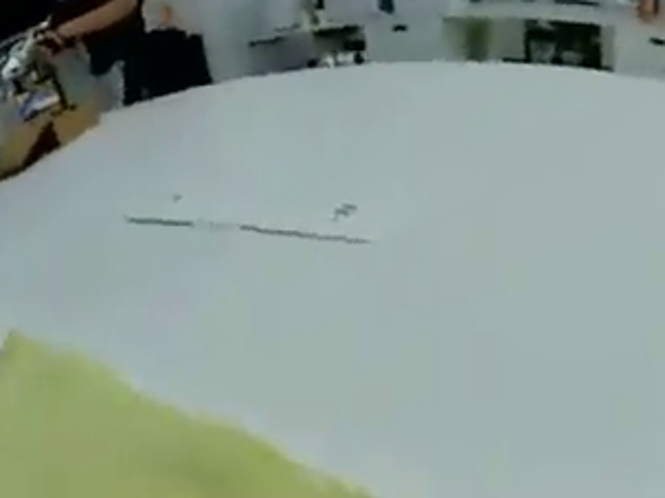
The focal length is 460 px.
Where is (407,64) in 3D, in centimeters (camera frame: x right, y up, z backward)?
(12.4, 33.6, -78.7)

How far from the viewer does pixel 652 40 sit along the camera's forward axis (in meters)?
1.48

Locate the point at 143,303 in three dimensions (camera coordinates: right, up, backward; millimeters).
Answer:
(-133, -34, -307)

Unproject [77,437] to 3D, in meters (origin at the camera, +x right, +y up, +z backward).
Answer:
(-0.140, -0.093, -0.208)

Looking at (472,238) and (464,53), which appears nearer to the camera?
(472,238)

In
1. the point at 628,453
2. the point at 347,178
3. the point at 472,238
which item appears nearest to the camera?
the point at 628,453

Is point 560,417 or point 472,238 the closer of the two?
point 560,417

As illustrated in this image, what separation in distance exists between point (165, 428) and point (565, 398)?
18.4cm

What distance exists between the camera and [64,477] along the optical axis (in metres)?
0.19

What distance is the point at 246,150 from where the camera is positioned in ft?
1.75

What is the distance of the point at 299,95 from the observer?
2.388 ft

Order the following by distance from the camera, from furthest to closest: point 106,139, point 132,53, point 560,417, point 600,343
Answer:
point 132,53
point 106,139
point 600,343
point 560,417

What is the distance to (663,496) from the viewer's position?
0.12m

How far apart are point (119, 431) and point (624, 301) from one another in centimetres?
27.1

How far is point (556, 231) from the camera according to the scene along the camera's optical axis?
0.27 metres

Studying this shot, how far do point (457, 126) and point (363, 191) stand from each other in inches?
6.40

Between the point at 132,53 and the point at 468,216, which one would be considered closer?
the point at 468,216

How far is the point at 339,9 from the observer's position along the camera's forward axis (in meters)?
2.17

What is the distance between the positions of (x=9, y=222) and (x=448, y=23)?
2047 millimetres

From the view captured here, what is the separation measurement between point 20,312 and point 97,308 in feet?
0.37

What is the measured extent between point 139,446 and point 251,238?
0.18 m

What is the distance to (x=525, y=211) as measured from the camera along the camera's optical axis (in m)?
0.30

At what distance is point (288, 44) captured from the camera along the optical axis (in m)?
2.86
